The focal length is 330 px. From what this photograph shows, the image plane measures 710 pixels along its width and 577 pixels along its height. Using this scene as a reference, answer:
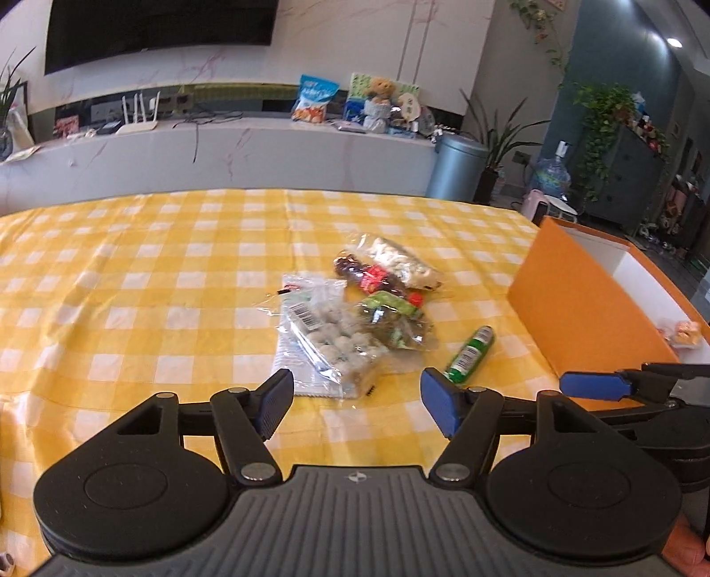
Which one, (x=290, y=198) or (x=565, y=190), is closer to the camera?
(x=290, y=198)

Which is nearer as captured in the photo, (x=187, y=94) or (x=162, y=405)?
(x=162, y=405)

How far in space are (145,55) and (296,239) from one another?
5.167 feet

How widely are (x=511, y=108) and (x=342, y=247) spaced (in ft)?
6.75

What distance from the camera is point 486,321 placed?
0.34 meters

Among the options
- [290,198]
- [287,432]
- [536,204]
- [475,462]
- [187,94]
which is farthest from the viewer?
[536,204]

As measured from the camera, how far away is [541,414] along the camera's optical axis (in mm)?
74

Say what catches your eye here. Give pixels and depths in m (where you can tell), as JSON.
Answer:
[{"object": "yellow checked tablecloth", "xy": [132, 284], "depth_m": 0.277}, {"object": "green packet", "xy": [393, 318], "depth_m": 0.254}, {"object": "green sausage stick", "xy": [469, 353], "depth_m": 0.261}, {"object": "red cap", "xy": [416, 299]}]

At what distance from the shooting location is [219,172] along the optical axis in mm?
1335

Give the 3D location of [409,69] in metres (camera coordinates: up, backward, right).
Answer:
(1.225, -1.461, 0.289)

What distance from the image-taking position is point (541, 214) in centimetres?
160.0

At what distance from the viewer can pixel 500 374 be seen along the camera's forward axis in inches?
10.97

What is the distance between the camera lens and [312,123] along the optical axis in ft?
4.79

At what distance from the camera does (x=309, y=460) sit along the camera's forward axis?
0.19m

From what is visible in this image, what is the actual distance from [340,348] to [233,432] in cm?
16.7

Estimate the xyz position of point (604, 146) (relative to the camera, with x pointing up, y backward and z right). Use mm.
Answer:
(1157, -1806, 1907)

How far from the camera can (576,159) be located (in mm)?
2063

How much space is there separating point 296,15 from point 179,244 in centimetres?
150.8
